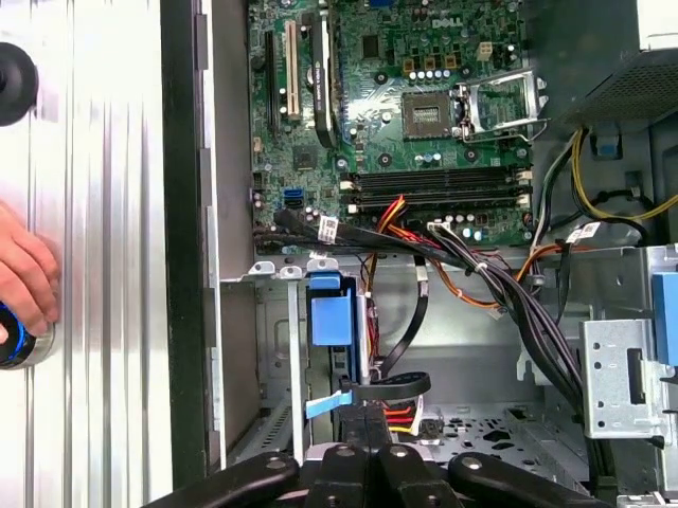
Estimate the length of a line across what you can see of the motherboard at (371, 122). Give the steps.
Physical size: about 23.9 cm
Endpoints: (251, 122), (529, 122)
Apparent size = 529 - 251 = 278 px
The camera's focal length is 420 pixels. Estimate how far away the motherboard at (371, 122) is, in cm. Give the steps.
Distance from the camera = focal length * physical size / apparent size = 420 * 23.9 / 278 = 36.1 cm
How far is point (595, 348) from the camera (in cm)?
21.6
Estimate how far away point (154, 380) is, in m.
0.398
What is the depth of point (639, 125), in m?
0.344
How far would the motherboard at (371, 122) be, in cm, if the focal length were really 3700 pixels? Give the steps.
Distance from the camera = focal length * physical size / apparent size = 3700 * 23.9 / 278 = 318.1 cm
